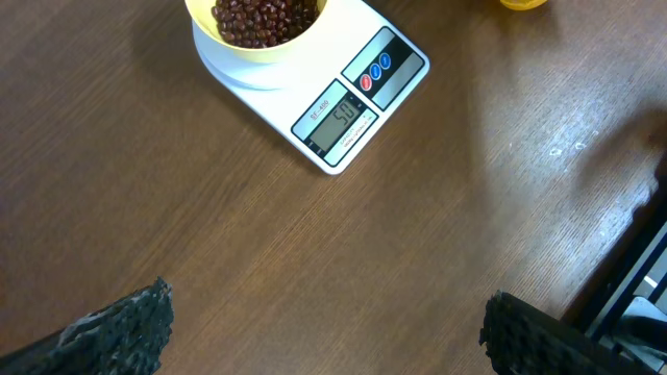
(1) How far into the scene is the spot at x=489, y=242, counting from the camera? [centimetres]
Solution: 32.5cm from the camera.
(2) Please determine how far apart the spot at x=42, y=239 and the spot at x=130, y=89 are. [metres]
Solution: About 0.168m apart.
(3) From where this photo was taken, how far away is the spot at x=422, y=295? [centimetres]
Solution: Close to 31.7cm.
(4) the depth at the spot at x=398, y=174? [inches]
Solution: It's about 13.1in away.
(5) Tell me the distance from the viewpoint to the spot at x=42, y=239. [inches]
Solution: It's roughly 12.6in from the lens.
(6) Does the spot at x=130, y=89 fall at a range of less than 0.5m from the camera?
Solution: Yes.
